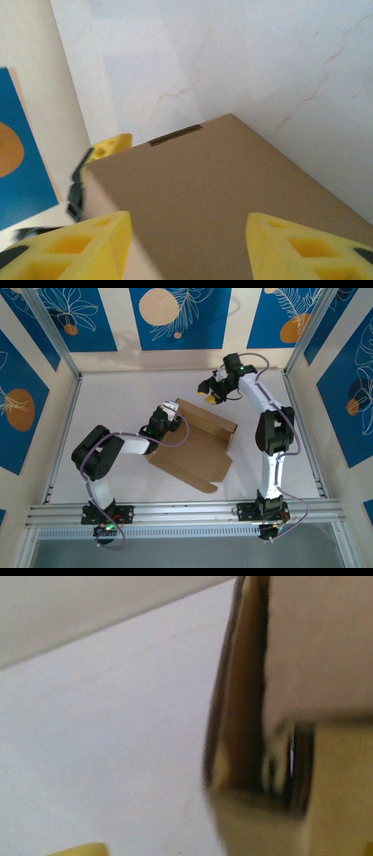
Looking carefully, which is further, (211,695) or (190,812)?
(211,695)

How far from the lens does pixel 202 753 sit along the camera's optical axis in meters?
0.241

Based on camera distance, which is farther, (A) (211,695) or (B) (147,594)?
(B) (147,594)

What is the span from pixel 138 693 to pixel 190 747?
0.254 ft

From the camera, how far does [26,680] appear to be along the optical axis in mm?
360

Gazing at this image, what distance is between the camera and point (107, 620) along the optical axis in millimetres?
418

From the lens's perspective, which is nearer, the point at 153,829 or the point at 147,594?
the point at 153,829

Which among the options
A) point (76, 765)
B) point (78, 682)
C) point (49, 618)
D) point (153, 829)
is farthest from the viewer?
point (49, 618)

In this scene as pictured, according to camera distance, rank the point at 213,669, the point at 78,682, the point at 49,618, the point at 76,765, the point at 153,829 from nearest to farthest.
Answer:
the point at 153,829 < the point at 76,765 < the point at 213,669 < the point at 78,682 < the point at 49,618

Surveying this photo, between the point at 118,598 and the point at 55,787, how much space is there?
0.759 feet

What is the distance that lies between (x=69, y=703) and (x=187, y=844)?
17.0 centimetres

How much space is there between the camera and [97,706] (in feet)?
0.998

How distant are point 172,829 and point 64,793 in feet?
0.271

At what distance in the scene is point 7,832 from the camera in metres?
0.241

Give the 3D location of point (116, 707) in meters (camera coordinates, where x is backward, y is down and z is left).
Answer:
(-0.297, -0.006, 0.053)

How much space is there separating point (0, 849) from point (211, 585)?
1.063 ft

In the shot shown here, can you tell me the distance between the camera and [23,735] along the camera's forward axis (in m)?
0.303

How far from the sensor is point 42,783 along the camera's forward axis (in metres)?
0.262

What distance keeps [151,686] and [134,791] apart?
0.319 ft

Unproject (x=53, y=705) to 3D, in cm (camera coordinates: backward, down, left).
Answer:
(-32.0, -0.8, 10.8)

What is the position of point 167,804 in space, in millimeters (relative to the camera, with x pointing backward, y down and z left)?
(-222, 52, 11)

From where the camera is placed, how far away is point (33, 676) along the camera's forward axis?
360 millimetres

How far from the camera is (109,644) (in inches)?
14.31
